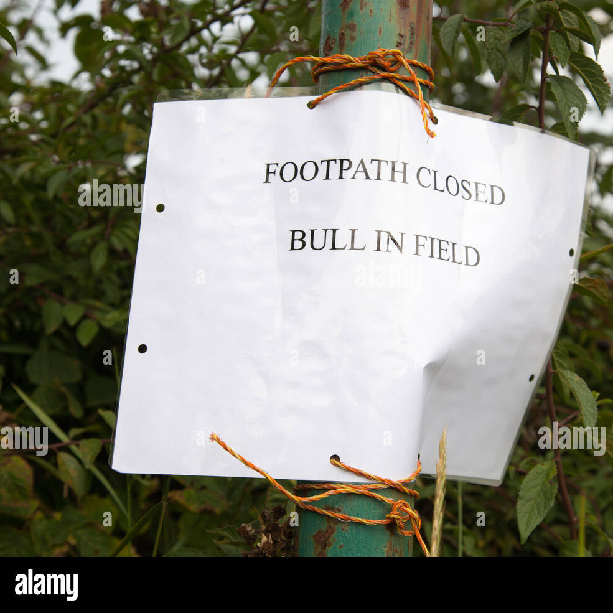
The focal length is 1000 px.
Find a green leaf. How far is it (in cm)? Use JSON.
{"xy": [65, 438], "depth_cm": 87.3}
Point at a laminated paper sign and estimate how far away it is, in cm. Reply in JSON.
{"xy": [342, 288], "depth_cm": 61.8}
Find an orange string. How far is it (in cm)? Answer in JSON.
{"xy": [335, 488], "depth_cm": 60.1}
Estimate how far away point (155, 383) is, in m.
0.635
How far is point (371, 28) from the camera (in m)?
0.639
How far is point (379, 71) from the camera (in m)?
0.638
